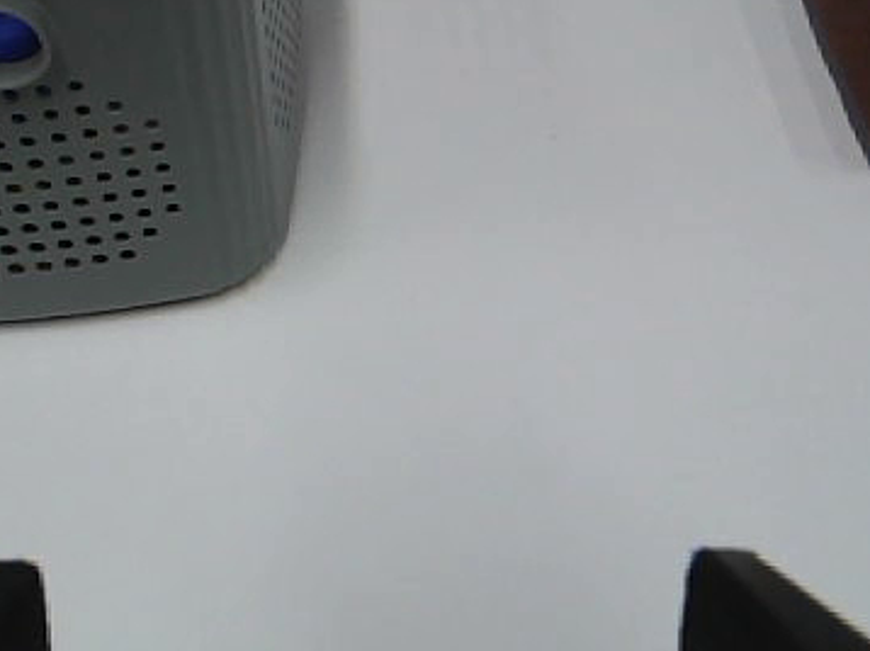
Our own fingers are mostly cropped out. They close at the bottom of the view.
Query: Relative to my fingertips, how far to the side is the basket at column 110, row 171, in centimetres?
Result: Left 8.1 cm
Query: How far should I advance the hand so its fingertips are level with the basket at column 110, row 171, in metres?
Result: About 0.308 m
